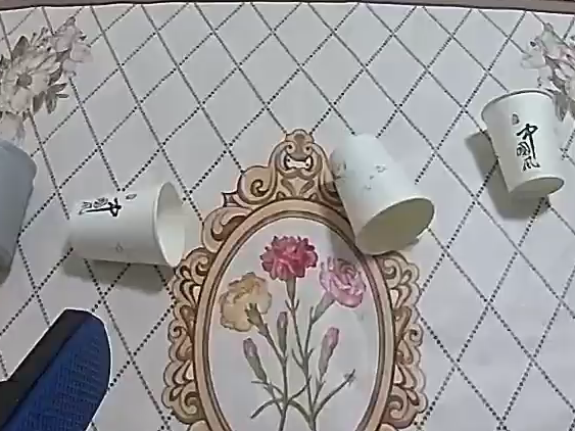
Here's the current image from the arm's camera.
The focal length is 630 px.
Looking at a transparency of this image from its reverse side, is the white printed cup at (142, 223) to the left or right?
right
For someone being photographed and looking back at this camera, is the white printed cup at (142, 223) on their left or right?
right
